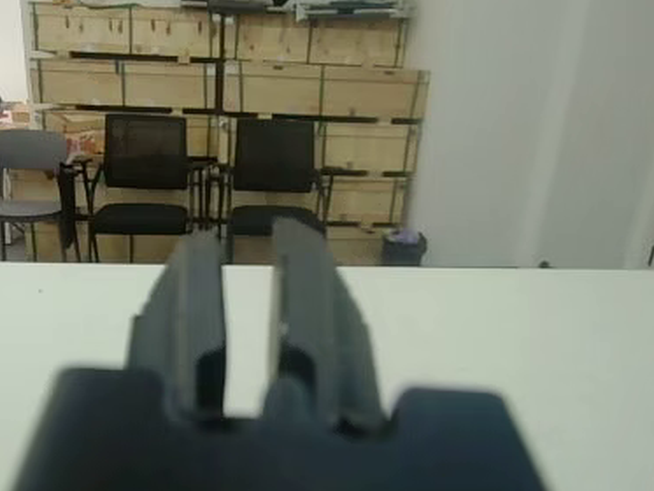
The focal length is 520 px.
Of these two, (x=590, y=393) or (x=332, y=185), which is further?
(x=332, y=185)

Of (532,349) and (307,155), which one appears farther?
(307,155)

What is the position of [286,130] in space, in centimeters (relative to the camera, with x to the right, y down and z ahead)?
(-18.4, -51.4, 236.4)

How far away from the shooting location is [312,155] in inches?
94.29

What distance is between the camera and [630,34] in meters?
2.10

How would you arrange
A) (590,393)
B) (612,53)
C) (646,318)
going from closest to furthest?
(590,393) < (646,318) < (612,53)

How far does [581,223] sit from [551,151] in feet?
1.02

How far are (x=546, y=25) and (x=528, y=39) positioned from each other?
0.07 meters

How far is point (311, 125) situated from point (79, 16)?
1.15 metres

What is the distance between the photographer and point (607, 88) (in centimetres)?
215.4

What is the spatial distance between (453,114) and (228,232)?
110.5 centimetres

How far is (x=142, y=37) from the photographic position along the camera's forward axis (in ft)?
7.60

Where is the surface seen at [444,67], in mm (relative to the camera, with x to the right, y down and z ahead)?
(494, -762, 2399)

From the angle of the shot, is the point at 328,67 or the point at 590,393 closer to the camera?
the point at 590,393

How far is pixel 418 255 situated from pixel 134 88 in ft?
5.00

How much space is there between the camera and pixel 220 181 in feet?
7.72

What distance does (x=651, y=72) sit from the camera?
2091mm

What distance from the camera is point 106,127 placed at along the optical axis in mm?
2200

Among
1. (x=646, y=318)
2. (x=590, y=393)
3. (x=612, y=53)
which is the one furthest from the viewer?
(x=612, y=53)

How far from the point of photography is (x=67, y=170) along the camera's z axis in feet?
6.76

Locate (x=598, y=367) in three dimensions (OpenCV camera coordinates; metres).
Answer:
(0.238, 0.110, 0.495)

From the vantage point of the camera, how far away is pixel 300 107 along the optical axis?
244.8 centimetres

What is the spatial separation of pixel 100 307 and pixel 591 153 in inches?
83.96
